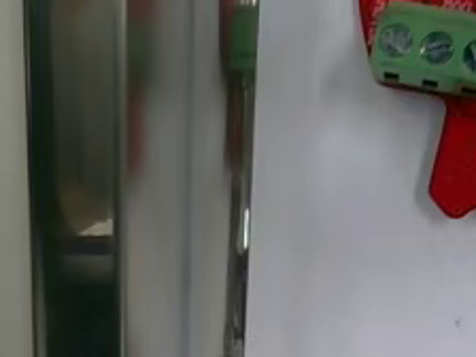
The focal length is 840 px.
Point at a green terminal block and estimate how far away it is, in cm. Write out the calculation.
Position in the image: (423, 47)
Edge pixels: (434, 90), (448, 8)
Apparent span = √((448 - 434)² + (90 - 8)²) = 83 px
Real span ≈ 1.0 cm
Distance = focal length × real span / apparent span = 840 × 1.0 / 83 = 10.1 cm
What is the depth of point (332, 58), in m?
0.12
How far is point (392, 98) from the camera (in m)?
0.12
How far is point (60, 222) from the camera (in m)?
0.10
